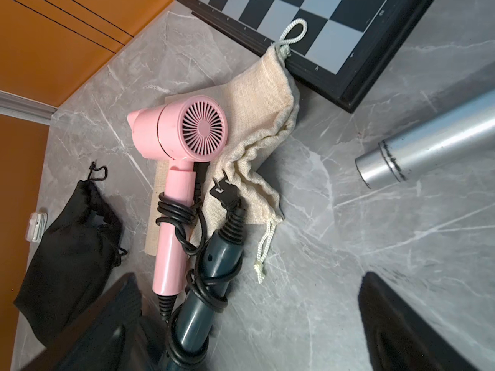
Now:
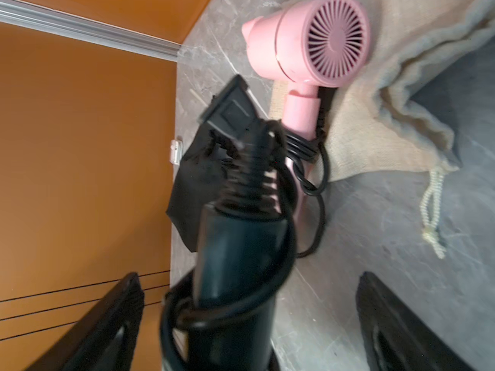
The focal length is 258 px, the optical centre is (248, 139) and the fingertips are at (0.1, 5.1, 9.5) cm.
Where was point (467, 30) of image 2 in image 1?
[277, 131]
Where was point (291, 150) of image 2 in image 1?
[173, 216]
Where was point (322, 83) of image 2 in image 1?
[196, 159]
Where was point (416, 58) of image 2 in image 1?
[252, 144]
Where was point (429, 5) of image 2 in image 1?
[259, 112]
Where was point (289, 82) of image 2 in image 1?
[170, 160]
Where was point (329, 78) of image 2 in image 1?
[200, 155]
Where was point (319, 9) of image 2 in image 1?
[189, 106]
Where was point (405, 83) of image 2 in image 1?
[248, 159]
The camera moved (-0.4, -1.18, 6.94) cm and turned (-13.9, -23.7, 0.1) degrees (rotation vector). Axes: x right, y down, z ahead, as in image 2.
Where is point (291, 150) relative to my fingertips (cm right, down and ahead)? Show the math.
In image 1: (173, 216)
Lens distortion: small
Corrected for the turn = (173, 216) rotated by (13.9, 23.7, -0.1) degrees = (283, 149)
Parallax in x = 283 − 291 = -8 px, too small to triangulate
Estimated depth ≈ 22.6 cm
Right of the camera = (x − centre x) × depth ÷ focal length = (291 − 248) × 22.6 ÷ 258 = 3.8 cm
Down from the camera = (y − centre y) × depth ÷ focal length = (150 − 139) × 22.6 ÷ 258 = 1.0 cm
From the fingertips = (right, down, depth) − fingertips = (3.8, 1.0, 22.6) − (0.1, 5.1, 9.5) = (3.7, -4.1, 13.1) cm
Between the fingers? no
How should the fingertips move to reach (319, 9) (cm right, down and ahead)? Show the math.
In image 1: (189, 106)
Lens distortion: small, but non-square pixels can throw off triangulation
Estimated depth ≈ 18.8 cm
Right of the camera ≈ 5.2 cm
Down from the camera ≈ -8.9 cm
From the fingertips = (right, down, depth) − fingertips = (5.2, -8.9, 18.8) − (0.1, 5.1, 9.5) = (5.1, -14.0, 9.3) cm
Between the fingers? no
